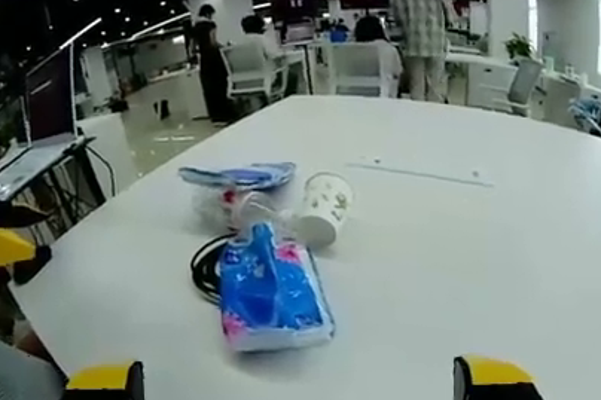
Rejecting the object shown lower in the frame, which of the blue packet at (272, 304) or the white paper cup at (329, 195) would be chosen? the white paper cup
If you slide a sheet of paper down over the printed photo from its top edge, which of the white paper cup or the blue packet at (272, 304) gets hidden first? the white paper cup
